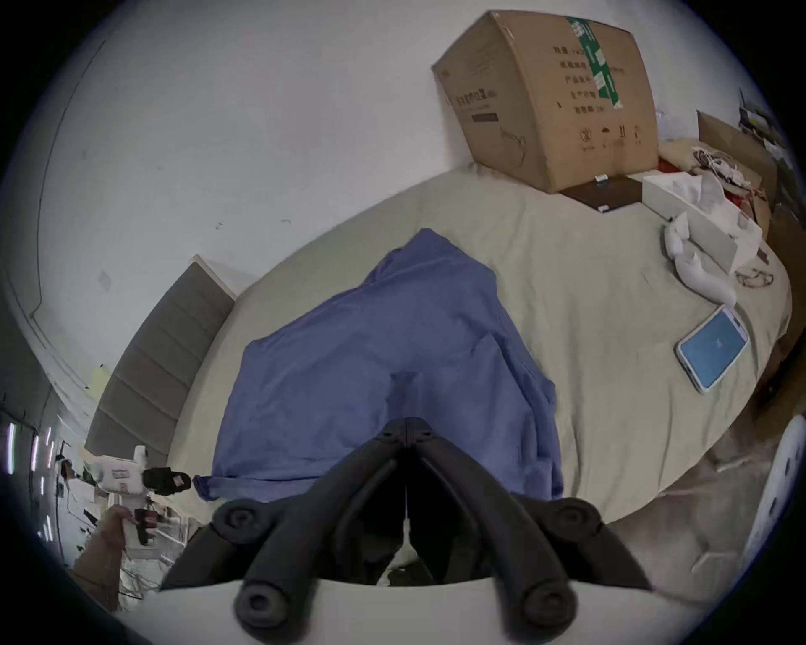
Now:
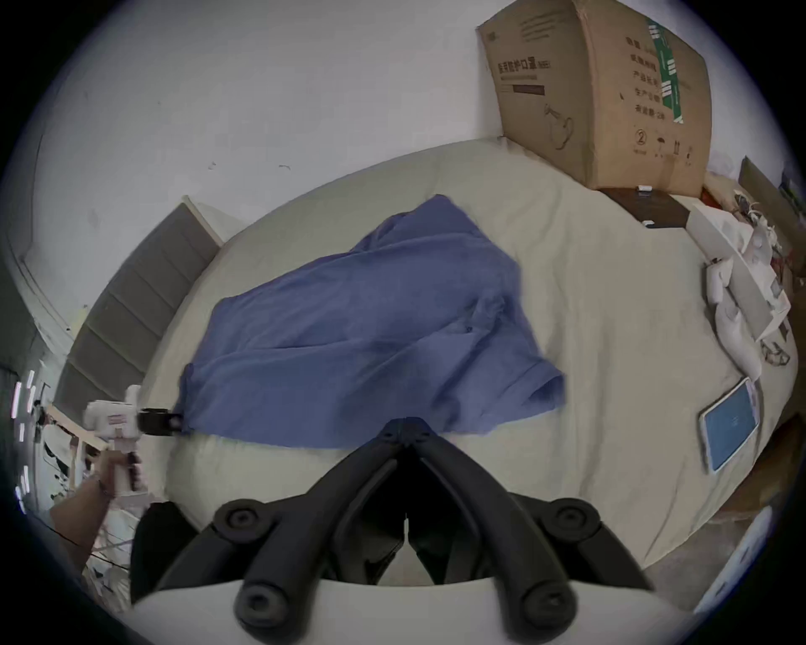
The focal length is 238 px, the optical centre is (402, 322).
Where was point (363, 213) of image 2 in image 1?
[364, 253]
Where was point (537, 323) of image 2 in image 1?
[512, 310]
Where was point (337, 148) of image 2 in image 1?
[330, 199]
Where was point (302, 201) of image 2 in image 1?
[306, 251]
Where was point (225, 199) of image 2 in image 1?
[234, 256]
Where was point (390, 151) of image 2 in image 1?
[377, 195]
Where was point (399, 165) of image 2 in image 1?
[387, 207]
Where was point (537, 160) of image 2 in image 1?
[504, 178]
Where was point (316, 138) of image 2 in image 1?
[310, 192]
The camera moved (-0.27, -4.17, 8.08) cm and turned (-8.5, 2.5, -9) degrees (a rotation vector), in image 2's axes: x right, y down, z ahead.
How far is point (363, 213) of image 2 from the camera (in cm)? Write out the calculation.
Match in image 1: (364, 253)
Lens distortion: too large to triangulate
Depth by eye ≈ 53.9 cm
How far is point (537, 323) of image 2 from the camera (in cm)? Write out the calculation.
Match in image 1: (512, 310)
Lens distortion: too large to triangulate
Depth by eye ≈ 23.9 cm
